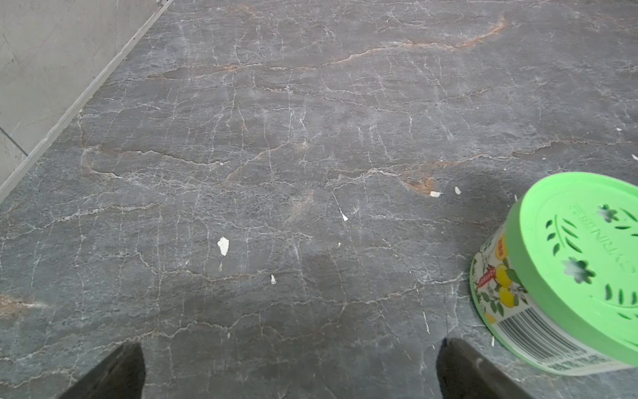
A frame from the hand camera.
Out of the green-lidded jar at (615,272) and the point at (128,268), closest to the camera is the green-lidded jar at (615,272).
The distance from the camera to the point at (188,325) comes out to 14.6 centimeters.
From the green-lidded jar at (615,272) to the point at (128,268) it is 21.0 centimeters.
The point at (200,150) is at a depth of 20.5 centimeters.
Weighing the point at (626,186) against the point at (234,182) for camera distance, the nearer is the point at (626,186).
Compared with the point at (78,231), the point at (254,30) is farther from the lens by 11.9 centimeters.
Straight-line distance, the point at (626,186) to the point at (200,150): 21.9 centimeters.
